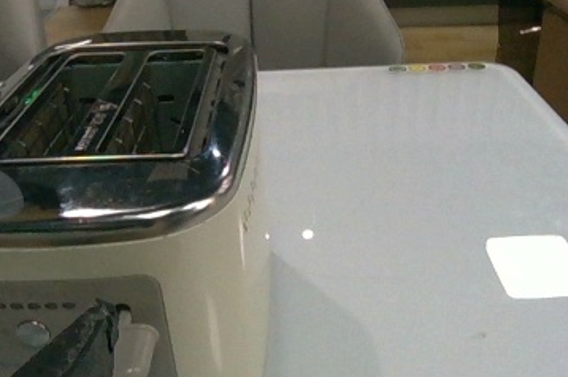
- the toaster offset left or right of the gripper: left: 9.5 cm
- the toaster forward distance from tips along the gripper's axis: 16.1 cm
